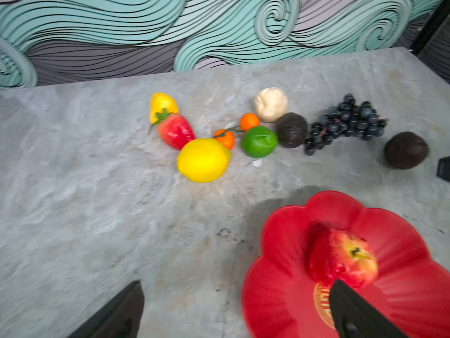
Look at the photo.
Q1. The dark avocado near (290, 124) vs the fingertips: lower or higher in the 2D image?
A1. higher

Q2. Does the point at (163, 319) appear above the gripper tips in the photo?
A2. no

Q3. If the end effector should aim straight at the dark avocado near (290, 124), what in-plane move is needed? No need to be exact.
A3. right 4 inches, up 1 inch

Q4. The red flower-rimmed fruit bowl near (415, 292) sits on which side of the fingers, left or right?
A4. right

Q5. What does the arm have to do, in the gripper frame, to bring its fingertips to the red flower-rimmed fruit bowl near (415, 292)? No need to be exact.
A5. right 9 inches, down 6 inches, forward 4 inches

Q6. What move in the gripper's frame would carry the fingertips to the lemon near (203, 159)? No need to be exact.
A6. left 2 inches, down 1 inch, forward 9 inches

